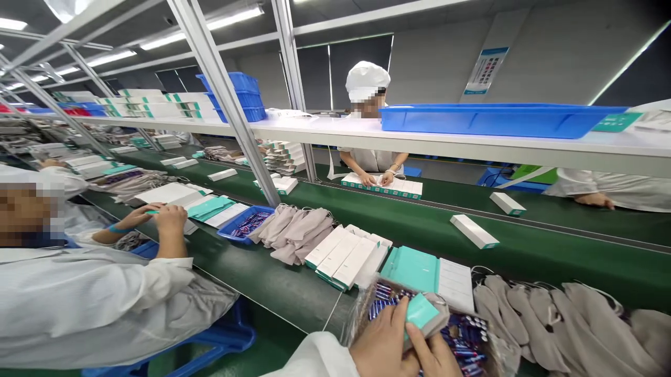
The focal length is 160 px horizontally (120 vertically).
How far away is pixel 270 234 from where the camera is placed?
0.555m

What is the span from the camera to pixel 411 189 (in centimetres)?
87.4

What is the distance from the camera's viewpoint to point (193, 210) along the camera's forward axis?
0.764 meters

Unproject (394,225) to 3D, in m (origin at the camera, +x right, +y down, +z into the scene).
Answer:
(0.218, 0.215, 0.662)

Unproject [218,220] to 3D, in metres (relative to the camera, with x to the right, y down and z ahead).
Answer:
(-0.534, 0.204, 0.711)

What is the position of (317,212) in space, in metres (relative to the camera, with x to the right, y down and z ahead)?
(-0.081, 0.123, 0.571)

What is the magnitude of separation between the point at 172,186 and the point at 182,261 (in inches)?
28.14

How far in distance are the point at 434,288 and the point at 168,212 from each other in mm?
894

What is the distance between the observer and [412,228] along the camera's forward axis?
25.74 inches

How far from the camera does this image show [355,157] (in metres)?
1.070

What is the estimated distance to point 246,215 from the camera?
73.6cm

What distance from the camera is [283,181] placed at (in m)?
0.988

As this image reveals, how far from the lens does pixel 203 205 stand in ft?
2.596

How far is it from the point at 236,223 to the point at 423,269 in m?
0.731

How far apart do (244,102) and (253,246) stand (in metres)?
0.695

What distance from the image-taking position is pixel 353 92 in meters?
0.677
